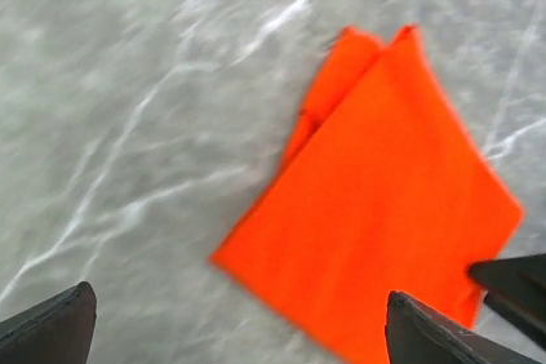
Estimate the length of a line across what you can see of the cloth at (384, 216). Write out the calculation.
True size ≈ 20.7 cm
Opposite edges: (314, 338), (449, 106)
Size in the image = √((449 − 314)² + (338 − 106)²) = 268 px
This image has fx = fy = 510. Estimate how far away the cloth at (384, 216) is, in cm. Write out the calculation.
Depth = focal length × true size ÷ size in the image = 510 × 20.7 ÷ 268 = 39.4 cm
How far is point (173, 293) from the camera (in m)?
0.318
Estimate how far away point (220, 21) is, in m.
0.328
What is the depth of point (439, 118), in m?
0.387
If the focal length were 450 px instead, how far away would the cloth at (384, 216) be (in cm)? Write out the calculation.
Depth = focal length × true size ÷ size in the image = 450 × 20.7 ÷ 268 = 34.8 cm
